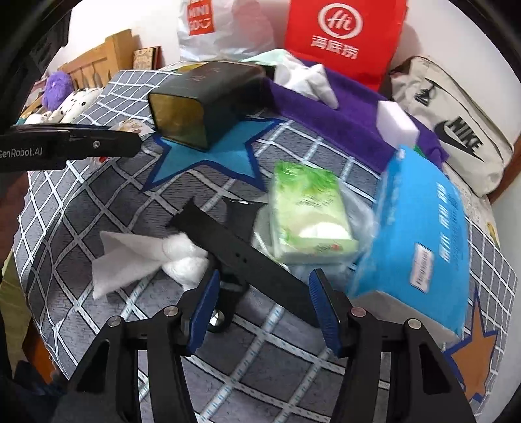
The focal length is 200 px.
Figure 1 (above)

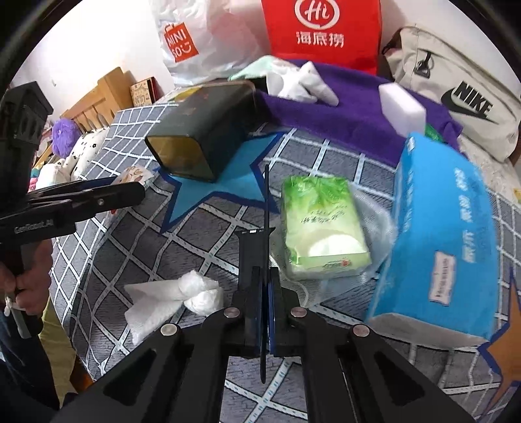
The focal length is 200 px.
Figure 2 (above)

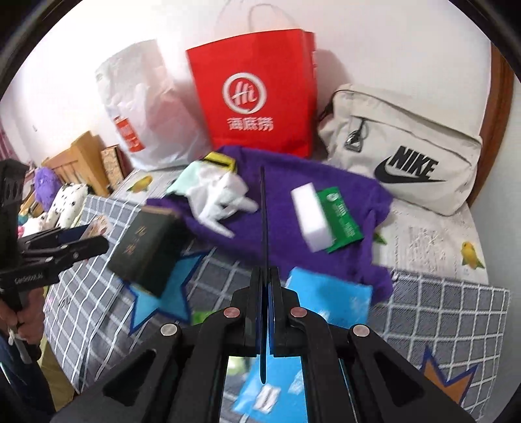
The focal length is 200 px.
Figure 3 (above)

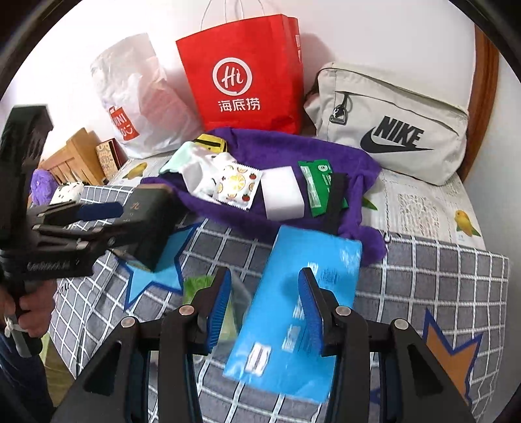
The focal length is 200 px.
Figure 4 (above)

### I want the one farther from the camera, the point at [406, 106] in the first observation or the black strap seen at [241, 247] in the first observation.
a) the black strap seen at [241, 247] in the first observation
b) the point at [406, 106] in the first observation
b

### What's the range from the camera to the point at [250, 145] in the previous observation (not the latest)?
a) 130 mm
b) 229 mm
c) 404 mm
c

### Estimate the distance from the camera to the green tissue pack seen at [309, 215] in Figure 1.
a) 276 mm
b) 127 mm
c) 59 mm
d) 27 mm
b

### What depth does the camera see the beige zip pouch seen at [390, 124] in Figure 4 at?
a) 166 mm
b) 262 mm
b

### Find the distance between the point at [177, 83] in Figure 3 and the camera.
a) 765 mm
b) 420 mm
b

